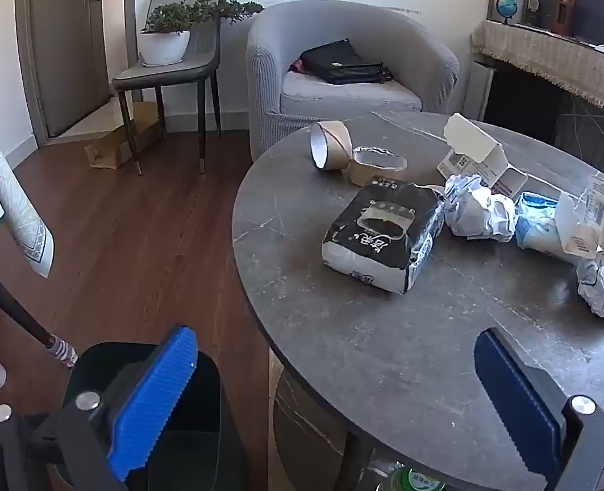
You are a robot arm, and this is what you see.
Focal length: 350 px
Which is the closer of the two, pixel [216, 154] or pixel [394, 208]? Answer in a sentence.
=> From the camera's viewpoint, the closer of pixel [216, 154] and pixel [394, 208] is pixel [394, 208].
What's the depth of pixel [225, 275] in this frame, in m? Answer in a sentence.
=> The photo places pixel [225, 275] at a depth of 0.927 m.
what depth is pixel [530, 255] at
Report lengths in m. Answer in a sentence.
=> As far as I can tell, pixel [530, 255] is 0.217 m from the camera.
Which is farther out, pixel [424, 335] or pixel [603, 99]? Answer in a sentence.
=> Between pixel [603, 99] and pixel [424, 335], the one that lies farther from the camera is pixel [603, 99].
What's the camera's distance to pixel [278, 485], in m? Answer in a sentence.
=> The camera's distance to pixel [278, 485] comes out to 0.517 m.
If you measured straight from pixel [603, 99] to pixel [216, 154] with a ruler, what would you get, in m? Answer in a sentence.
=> A straight line from pixel [603, 99] to pixel [216, 154] would be 1.526 m long.
